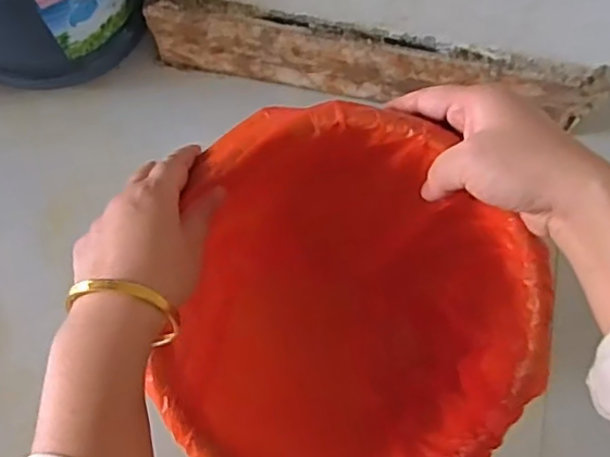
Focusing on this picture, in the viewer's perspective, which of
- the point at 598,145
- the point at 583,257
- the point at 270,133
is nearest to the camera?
the point at 583,257

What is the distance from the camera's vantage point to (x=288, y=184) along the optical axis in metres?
0.55

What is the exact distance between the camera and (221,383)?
0.44 metres

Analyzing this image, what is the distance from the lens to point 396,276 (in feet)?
1.88

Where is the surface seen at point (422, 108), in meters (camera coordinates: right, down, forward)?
(0.071, -0.073, 0.398)

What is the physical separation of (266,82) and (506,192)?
0.45m

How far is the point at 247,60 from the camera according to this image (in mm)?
707

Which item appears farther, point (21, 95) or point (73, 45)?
point (21, 95)

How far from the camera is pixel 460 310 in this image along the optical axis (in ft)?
1.57

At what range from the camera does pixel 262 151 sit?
39.3cm

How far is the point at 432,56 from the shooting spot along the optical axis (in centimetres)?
65.3

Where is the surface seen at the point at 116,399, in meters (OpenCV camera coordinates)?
(-0.093, 0.084, 0.309)

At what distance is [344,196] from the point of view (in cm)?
56.2

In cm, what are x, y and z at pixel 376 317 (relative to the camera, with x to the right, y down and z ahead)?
(6.2, 7.7, 56.1)

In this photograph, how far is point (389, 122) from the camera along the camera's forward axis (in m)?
0.39

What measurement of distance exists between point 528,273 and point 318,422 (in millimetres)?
200

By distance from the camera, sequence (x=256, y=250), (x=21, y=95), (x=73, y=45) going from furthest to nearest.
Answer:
(x=21, y=95)
(x=73, y=45)
(x=256, y=250)

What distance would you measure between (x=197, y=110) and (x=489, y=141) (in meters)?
0.44

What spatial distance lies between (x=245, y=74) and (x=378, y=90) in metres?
0.15

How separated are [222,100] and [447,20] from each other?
0.26 m

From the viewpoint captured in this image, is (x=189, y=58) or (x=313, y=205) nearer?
(x=313, y=205)

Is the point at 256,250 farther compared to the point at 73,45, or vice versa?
the point at 73,45

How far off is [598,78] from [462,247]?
28.7 cm
